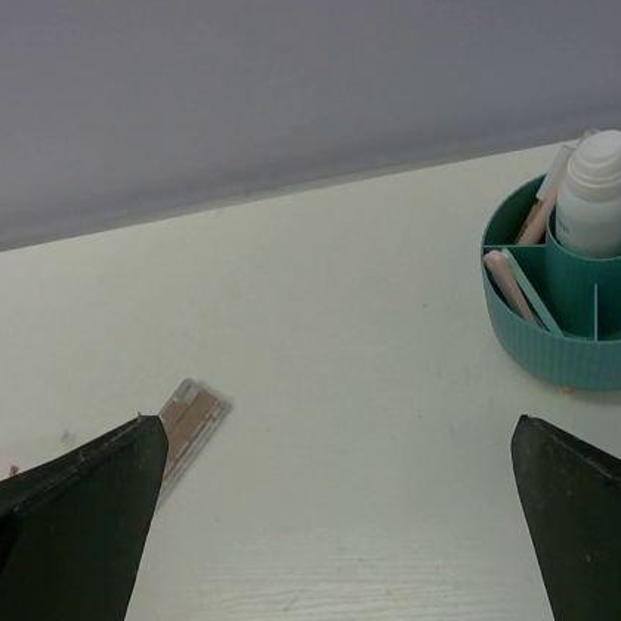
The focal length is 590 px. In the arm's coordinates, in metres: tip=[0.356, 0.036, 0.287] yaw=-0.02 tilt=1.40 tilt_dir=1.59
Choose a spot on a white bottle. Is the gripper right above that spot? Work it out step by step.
White bottle: pixel (598, 189)
Spot straight below the gripper: (455, 592)
Error right in the image ≈ 0.113 m
Error up in the image ≈ 0.179 m
Image right, in the arm's axes = (cos(yaw), sin(yaw)) = (cos(-0.02), sin(-0.02)) = (1.000, -0.020)
Image up, in the arm's axes = (-sin(yaw), cos(yaw)) = (0.020, 1.000)
Move = error right × image right + error up × image up = 0.113 × (1.000, -0.020) + 0.179 × (0.020, 1.000) = (0.117, 0.177) m
Goal = tip + move = (0.356, 0.036) + (0.117, 0.177) = (0.473, 0.213) m
Distance to move = √(0.117² + 0.177²) = 0.212 m
Lined up (within 0.02 m)? 0.212 ≥ 0.02, so no
